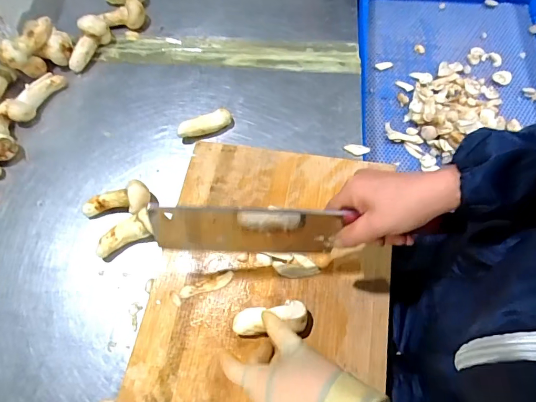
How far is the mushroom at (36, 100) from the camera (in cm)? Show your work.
Endpoints: (9, 119), (62, 75)
True span ≈ 10.5 cm
Span in pixels = √((62 − 9)² + (119 − 75)²) = 69 px
Focal length ≈ 390 px
Distance = focal length × true span ÷ span in pixels = 390 × 10.5 ÷ 69 = 59.3 cm
